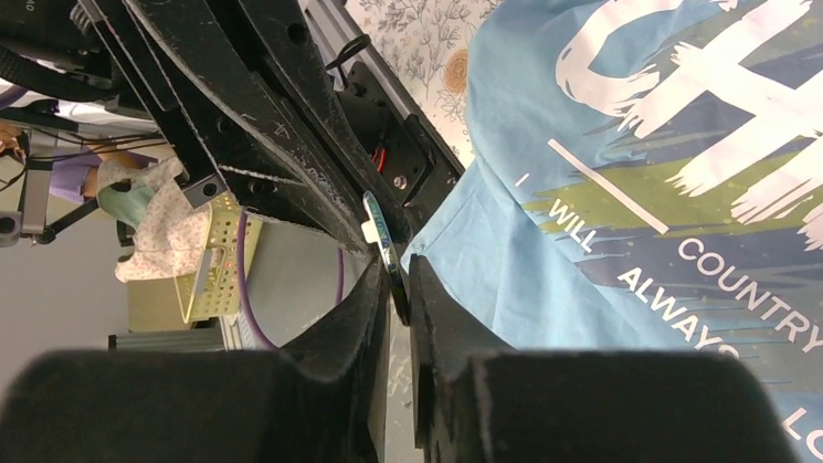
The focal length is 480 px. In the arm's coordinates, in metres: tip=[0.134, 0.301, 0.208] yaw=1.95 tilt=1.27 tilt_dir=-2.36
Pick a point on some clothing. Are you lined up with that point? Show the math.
Clothing: pixel (654, 219)
Where the gripper would land, going straight down: (664, 275)
Error right in the image ≈ -0.004 m
Error up in the image ≈ 0.032 m
Image right, in the arm's axes = (cos(yaw), sin(yaw)) = (cos(1.95), sin(1.95)) = (-0.370, 0.929)
Image up, in the arm's axes = (-sin(yaw), cos(yaw)) = (-0.929, -0.370)
Move = error right · image right + error up · image up = -0.004 · (-0.370, 0.929) + 0.032 · (-0.929, -0.370) = (-0.028, -0.016) m
New position = tip + move = (0.134, 0.301) + (-0.028, -0.016) = (0.106, 0.285) m
Distance to move = √((-0.028)² + (-0.016)²) = 0.032 m
Lined up (within 0.02 m)? 0.032 ≥ 0.02, so no
